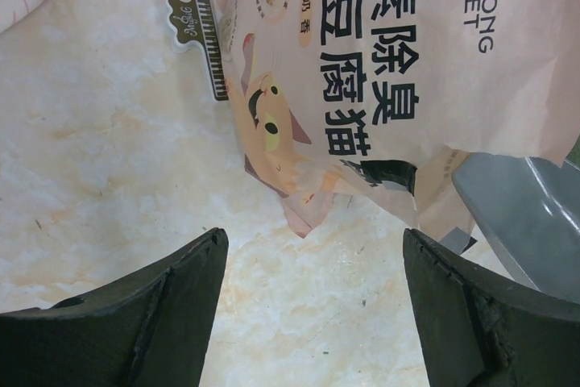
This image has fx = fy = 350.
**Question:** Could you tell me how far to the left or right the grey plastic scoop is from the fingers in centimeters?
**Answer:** right: 15.6 cm

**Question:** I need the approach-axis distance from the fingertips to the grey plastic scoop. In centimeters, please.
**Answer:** about 3.9 cm

